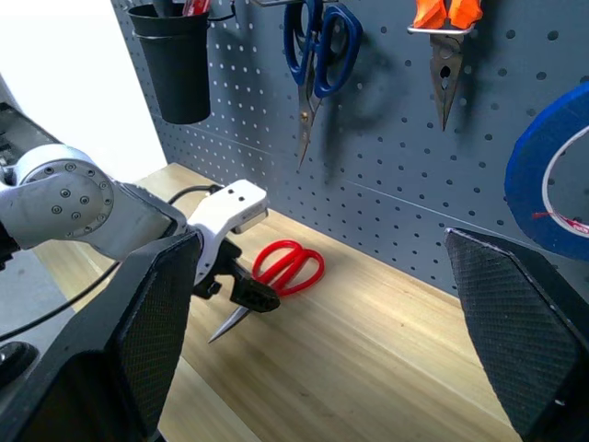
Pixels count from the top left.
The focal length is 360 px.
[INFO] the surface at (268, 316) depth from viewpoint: 411 mm
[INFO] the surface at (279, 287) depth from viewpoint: 436 mm
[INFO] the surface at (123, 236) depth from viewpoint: 282 mm
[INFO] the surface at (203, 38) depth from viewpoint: 383 mm
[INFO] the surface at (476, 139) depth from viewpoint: 285 mm
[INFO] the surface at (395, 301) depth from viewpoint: 399 mm
